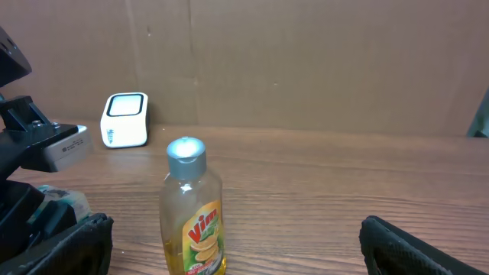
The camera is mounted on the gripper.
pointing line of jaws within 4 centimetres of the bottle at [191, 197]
no
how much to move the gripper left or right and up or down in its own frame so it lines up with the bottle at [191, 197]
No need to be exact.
4 centimetres left, then 6 centimetres down
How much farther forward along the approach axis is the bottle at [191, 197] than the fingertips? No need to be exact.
9 centimetres
